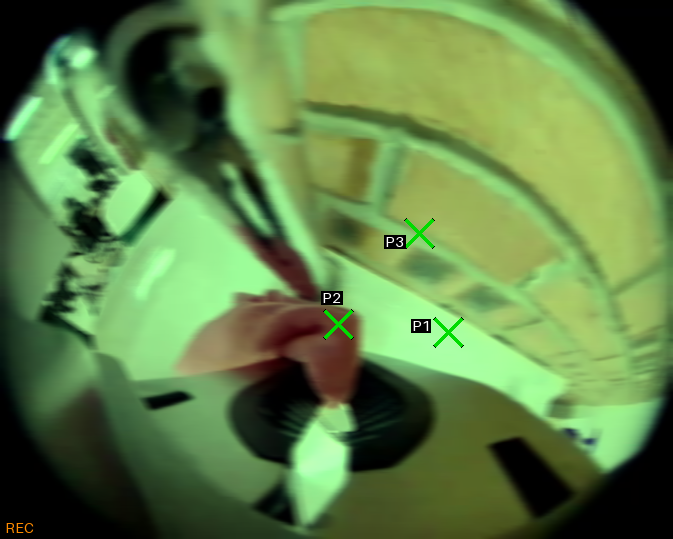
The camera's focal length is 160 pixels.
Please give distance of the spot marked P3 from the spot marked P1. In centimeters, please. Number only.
12.4
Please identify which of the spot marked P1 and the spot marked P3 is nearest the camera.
spot marked P3
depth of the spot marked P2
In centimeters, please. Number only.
9.2
